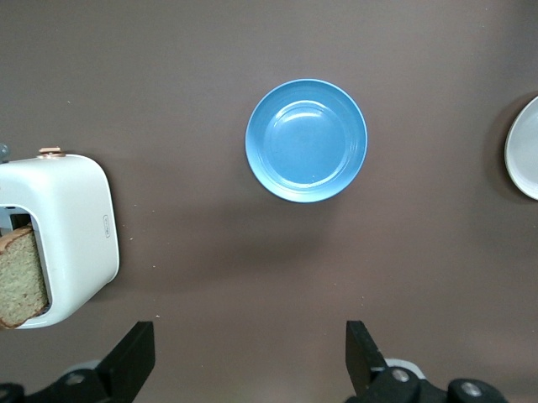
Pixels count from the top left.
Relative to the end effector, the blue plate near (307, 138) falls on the right.
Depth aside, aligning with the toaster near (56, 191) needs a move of 26.9 centimetres left and 5.8 centimetres up.
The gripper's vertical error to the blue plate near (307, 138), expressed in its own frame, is 14.0 centimetres up.
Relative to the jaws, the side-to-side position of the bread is 29.9 centimetres left.
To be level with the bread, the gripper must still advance 23.1 centimetres.
